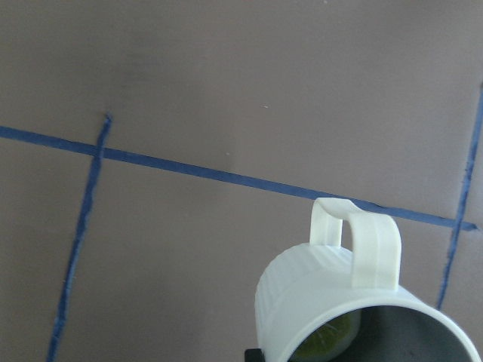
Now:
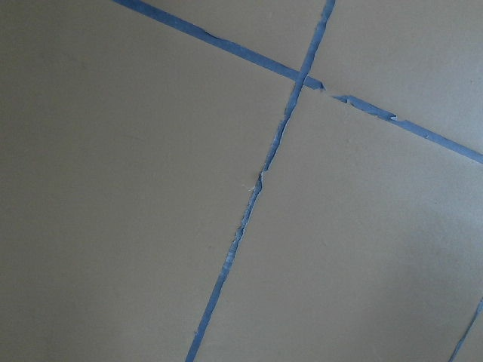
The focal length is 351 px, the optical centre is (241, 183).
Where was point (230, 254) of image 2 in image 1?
out of view
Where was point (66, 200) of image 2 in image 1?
out of view
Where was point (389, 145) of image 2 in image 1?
out of view
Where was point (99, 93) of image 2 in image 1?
hidden
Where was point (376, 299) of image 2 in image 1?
out of view
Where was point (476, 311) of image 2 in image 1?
out of view
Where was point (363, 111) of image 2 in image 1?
out of view
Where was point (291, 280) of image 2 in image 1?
out of view
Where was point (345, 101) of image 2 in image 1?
out of view
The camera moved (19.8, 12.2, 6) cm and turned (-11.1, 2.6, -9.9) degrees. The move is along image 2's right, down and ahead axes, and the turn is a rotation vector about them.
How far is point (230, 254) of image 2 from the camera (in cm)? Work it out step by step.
In image 1: out of view, so can't triangulate
Estimated depth ~ 39.5 cm
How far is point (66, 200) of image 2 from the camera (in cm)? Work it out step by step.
In image 1: out of view, so can't triangulate
Estimated depth ~ 33.9 cm
